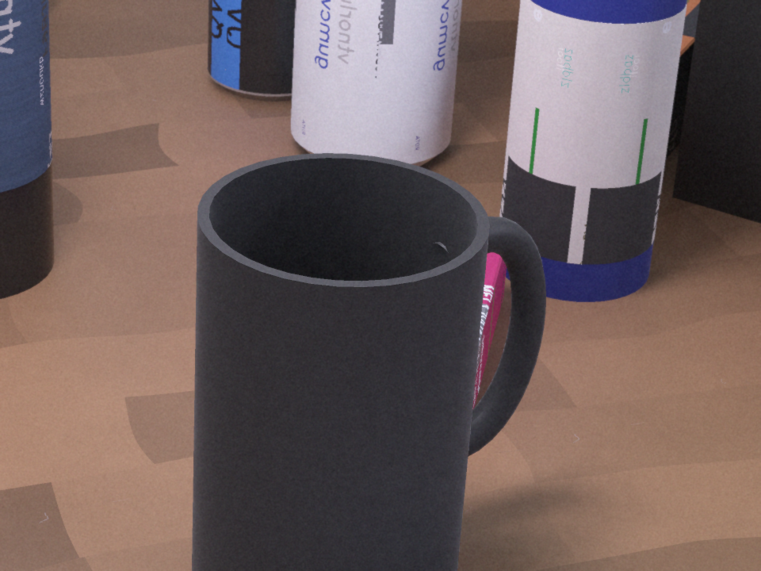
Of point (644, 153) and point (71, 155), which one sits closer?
point (644, 153)

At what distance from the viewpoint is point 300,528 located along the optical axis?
1.676ft

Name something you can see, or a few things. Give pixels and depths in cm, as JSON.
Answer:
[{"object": "mug", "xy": [346, 364], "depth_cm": 48.7}]

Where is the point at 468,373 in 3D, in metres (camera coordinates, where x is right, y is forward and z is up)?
(0.022, 0.514, -0.022)

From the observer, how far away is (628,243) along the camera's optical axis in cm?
69.9

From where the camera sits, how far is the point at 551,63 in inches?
26.30

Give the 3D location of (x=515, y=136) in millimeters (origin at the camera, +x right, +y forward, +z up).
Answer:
(46, 693, 51)

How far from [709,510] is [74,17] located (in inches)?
16.99

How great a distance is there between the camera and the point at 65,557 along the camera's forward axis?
560 mm

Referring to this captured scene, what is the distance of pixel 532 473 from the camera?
61.0cm

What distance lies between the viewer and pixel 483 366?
2.152 feet

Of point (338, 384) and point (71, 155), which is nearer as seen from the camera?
point (338, 384)

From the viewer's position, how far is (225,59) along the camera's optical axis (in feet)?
2.735

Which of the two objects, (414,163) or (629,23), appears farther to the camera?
(414,163)

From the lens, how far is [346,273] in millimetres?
555

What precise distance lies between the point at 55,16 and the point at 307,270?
395 mm

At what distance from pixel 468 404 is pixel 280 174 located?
0.259 feet

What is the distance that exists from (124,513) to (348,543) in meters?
0.094
